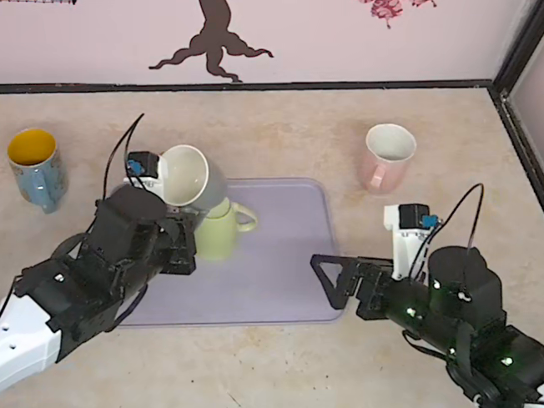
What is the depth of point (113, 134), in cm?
117.3
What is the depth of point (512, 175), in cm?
110.4
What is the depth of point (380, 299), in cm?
72.2
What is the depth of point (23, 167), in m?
0.984
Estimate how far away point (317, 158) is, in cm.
112.6
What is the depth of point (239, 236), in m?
0.999
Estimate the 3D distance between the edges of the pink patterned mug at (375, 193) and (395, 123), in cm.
12.8
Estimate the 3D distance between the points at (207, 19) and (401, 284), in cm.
65.2
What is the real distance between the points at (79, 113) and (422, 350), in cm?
78.2
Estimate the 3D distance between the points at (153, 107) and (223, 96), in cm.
14.5
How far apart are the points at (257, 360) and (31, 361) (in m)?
0.455
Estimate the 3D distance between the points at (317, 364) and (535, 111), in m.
0.690
